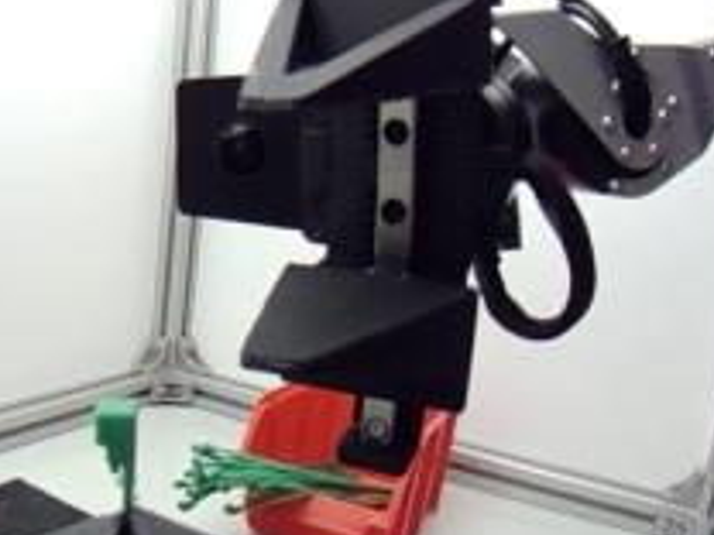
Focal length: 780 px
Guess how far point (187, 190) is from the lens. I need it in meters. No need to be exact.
roughly 0.23 m
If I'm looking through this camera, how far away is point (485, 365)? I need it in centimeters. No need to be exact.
roughly 87 cm
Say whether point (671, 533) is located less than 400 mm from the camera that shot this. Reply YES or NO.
NO
